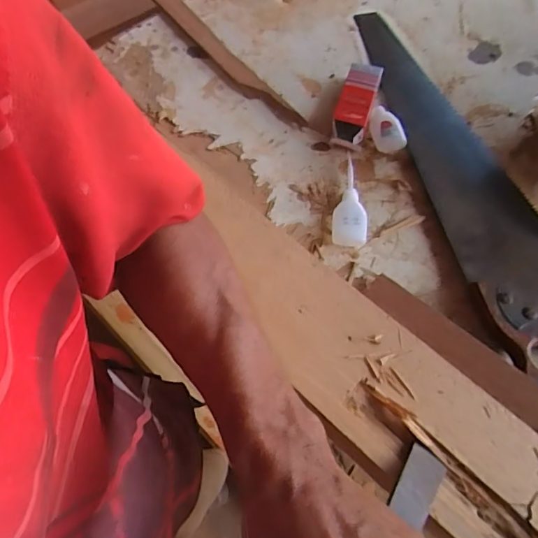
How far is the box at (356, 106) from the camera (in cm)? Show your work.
Edges: (368, 65), (341, 145)
Actual span ≈ 10.3 cm
Span in the image = √((368 - 341)² + (145 - 65)²) = 84 px
Focal length ≈ 450 px
Distance from the camera = focal length × actual span / span in the image = 450 × 10.3 / 84 = 55.2 cm
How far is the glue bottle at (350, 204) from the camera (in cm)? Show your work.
Edges: (349, 153), (343, 246)
Actual span ≈ 10.1 cm
Span in the image = √((349 - 343)² + (246 - 153)²) = 93 px
Distance from the camera = focal length × actual span / span in the image = 450 × 10.1 / 93 = 48.9 cm
